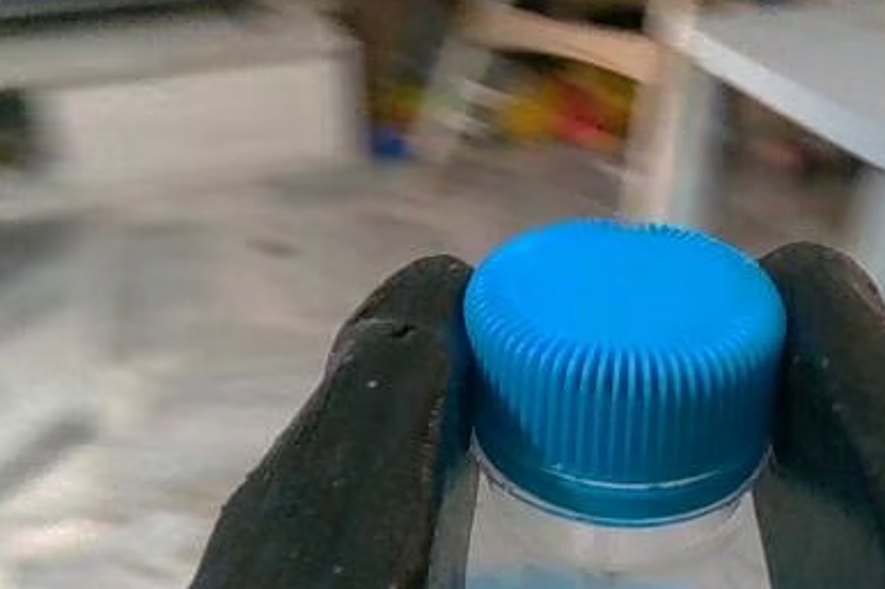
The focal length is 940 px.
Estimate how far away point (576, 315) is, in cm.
8.2
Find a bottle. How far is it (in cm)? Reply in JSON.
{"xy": [576, 340], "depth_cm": 7.8}
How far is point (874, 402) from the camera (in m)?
0.070
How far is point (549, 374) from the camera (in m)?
0.077
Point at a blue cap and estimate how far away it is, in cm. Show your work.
Position in the image: (627, 342)
Edge pixels: (480, 372), (776, 372)
Span in the image = 776 - 480 = 296 px
Actual span ≈ 2.6 cm
Distance = focal length × actual span / span in the image = 940 × 2.6 / 296 = 8.3 cm
